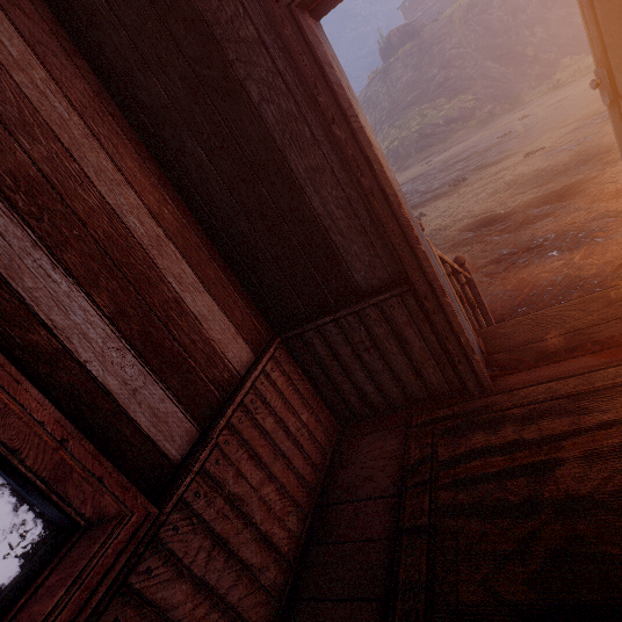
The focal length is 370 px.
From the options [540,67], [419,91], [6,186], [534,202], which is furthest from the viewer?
[419,91]

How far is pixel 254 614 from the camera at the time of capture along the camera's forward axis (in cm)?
167

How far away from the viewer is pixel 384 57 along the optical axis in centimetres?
3630

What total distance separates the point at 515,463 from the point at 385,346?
0.92 m

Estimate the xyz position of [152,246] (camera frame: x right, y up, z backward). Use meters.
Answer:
(-0.82, 0.34, -1.98)

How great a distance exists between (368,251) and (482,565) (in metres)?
1.53

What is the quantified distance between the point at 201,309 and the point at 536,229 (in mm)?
5989

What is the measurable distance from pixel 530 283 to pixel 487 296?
0.55 m

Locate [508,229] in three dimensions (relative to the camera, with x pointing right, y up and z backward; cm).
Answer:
(363, 150, -658)

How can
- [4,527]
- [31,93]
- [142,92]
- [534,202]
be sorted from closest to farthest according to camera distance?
[31,93], [142,92], [534,202], [4,527]

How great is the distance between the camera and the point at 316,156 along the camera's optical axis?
1.92 meters

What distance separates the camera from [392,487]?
6.63 ft

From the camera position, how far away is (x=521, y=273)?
5.02 m

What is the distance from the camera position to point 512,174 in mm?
9131

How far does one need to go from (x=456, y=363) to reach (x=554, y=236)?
15.0 ft

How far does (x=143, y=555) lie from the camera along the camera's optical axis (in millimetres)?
1395

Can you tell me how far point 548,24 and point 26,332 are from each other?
3578cm

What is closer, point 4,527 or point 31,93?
point 31,93

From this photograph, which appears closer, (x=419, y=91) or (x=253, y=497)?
(x=253, y=497)

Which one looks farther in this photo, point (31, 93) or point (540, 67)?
point (540, 67)

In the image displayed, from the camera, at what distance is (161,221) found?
2.09 meters

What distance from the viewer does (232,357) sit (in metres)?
2.17

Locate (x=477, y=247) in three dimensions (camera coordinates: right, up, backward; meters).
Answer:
(3.06, 1.16, -6.63)
